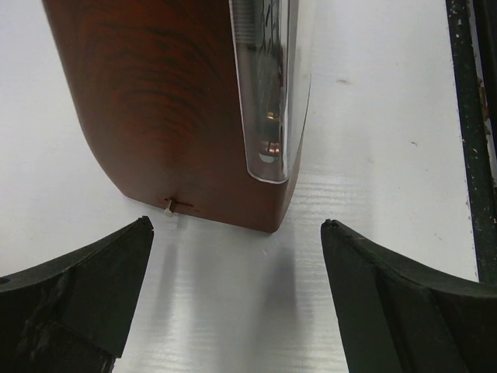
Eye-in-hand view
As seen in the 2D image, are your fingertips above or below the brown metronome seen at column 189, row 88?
Below.
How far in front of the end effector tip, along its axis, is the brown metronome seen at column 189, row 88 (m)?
0.007 metres.
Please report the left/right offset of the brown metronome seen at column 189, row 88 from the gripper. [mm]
14 millimetres left.
